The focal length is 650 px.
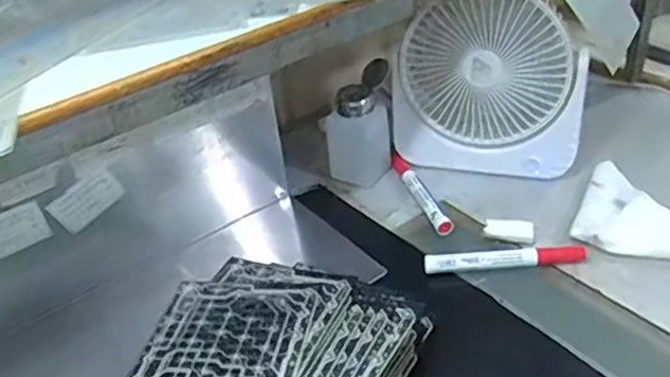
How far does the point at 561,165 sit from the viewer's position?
687 mm

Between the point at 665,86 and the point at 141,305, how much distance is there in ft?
2.360

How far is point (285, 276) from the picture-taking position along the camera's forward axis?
1.749 ft

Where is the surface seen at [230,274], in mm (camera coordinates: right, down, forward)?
(-88, 73, 545)

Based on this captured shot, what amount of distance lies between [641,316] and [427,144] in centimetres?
29.0

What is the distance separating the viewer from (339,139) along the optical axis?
70.0 cm

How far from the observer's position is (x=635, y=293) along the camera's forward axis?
0.554 m

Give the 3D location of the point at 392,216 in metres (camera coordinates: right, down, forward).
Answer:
(0.060, 0.030, 0.685)

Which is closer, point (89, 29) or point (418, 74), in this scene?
point (89, 29)

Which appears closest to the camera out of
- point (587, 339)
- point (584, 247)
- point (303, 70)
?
point (587, 339)

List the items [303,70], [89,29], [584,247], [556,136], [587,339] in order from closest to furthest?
1. [89,29]
2. [587,339]
3. [584,247]
4. [556,136]
5. [303,70]

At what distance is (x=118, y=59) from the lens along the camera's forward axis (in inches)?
16.73

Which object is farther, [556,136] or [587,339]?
[556,136]

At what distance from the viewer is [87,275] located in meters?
0.637

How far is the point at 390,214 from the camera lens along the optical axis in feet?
2.257

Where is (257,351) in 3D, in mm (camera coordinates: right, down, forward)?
(-55, 115, 458)

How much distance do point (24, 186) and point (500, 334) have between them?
41.4cm

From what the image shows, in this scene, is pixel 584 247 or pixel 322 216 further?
pixel 322 216

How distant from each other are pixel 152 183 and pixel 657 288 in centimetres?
47.0

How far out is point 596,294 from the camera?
22.26 inches

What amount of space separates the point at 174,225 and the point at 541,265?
358mm

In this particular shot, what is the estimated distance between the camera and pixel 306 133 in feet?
2.640

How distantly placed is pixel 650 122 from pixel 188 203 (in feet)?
1.919
